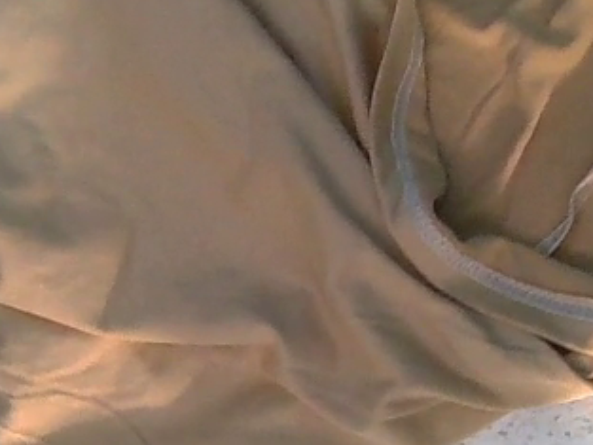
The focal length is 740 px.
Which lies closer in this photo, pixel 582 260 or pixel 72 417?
pixel 582 260

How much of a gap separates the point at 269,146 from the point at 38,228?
0.368 ft

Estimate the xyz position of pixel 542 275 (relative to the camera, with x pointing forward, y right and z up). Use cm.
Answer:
(25.1, 8.5, -1.8)

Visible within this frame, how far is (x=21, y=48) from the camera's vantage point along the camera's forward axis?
0.354 metres

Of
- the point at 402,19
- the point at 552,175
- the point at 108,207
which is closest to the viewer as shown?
the point at 552,175

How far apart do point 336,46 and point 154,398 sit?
16.1cm

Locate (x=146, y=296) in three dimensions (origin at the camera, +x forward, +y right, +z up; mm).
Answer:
(312, -62, -31)

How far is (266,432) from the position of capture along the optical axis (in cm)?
28.3

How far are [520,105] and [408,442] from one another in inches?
5.14

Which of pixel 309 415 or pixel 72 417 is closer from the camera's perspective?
pixel 309 415

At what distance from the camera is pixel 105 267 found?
321 millimetres

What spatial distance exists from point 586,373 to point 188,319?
0.505ft

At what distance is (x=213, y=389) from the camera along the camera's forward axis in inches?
11.63

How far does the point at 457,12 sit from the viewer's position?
0.948 ft

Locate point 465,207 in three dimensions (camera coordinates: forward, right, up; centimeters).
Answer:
(27.3, 6.3, 0.6)

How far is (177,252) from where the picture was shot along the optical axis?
1.021 feet

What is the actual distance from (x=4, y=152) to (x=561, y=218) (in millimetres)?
246

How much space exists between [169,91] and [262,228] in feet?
0.248

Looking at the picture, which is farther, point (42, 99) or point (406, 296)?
point (42, 99)

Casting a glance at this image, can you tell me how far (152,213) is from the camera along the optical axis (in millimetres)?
318

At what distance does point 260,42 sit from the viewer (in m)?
0.314

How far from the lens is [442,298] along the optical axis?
253 millimetres

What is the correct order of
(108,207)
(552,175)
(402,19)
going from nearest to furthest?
(552,175)
(402,19)
(108,207)
